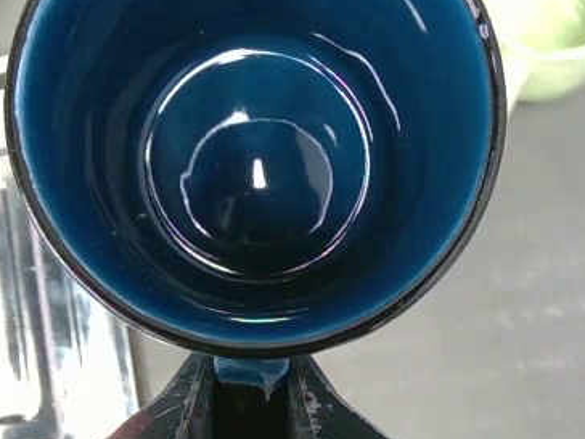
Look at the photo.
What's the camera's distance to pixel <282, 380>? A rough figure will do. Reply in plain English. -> Roughly 13 centimetres.
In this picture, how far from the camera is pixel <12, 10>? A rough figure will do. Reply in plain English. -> Somewhere near 47 centimetres.
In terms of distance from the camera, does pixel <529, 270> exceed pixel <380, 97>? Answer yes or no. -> Yes.
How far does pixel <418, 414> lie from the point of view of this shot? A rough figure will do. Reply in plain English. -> Roughly 38 centimetres.
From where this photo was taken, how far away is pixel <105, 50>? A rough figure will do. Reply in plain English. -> It's roughly 13 centimetres from the lens.
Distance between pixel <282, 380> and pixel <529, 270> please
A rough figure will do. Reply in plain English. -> My estimate is 29 centimetres.
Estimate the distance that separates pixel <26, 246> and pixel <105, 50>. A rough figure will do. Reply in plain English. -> Just about 36 centimetres.
